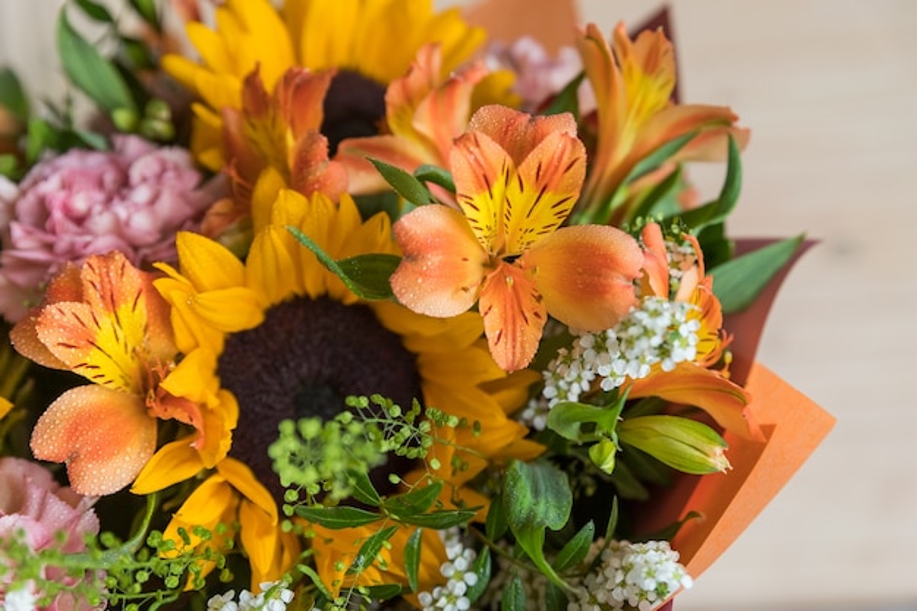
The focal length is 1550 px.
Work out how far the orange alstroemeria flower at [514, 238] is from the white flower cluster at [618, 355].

about 38 millimetres

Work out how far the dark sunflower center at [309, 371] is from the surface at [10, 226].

about 97 millimetres

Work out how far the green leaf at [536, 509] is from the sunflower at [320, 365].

about 80 millimetres

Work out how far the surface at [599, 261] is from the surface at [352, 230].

about 73 millimetres

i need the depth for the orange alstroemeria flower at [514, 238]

about 371 millimetres

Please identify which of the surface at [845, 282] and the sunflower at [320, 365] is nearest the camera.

the sunflower at [320, 365]

